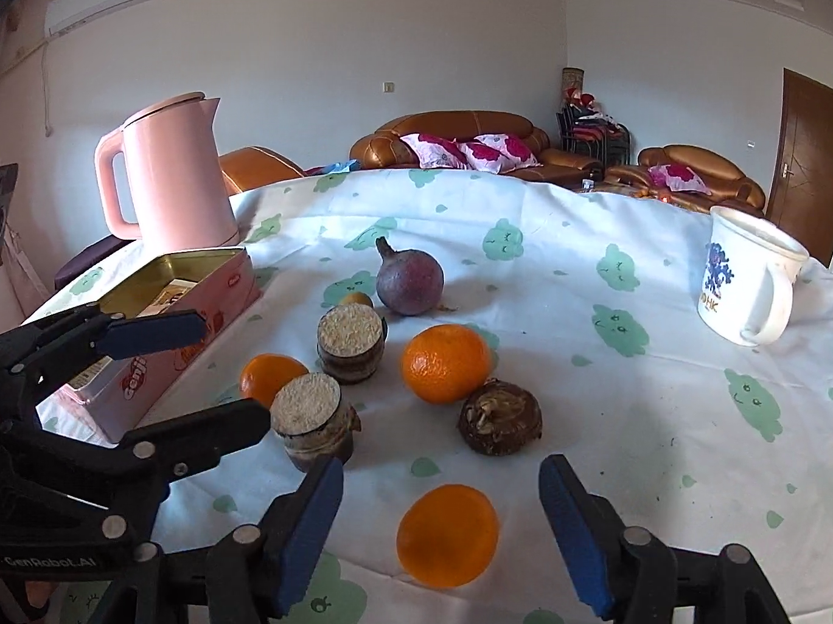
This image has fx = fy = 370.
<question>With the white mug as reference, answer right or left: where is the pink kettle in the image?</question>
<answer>left</answer>
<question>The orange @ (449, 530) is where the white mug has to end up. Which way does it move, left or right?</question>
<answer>left</answer>
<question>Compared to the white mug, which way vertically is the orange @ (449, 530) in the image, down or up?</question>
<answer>down</answer>
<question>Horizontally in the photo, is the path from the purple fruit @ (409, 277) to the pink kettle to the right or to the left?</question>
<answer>left</answer>
